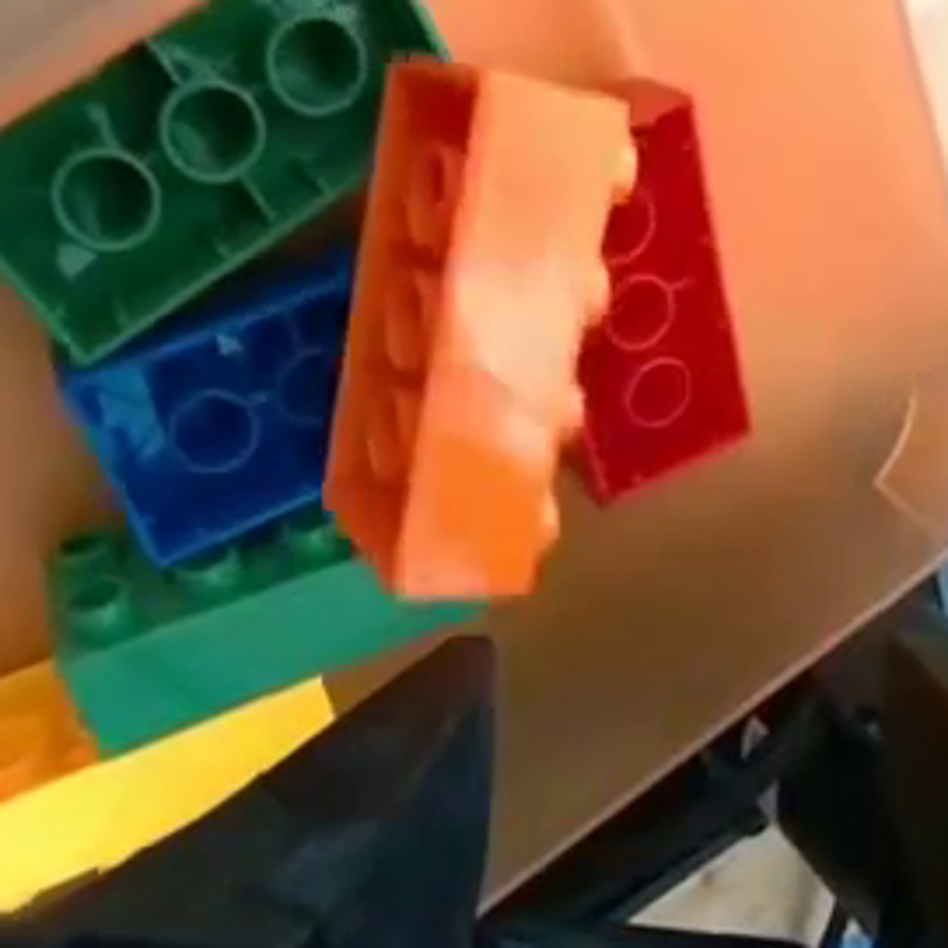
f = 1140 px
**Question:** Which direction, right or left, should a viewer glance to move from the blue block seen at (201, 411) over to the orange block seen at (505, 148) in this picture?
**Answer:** right

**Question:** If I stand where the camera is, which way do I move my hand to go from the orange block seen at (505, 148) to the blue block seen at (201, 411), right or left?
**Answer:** left

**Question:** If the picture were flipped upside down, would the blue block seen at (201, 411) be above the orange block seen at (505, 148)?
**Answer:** yes

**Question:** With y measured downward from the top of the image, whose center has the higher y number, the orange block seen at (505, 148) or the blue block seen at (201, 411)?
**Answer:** the blue block

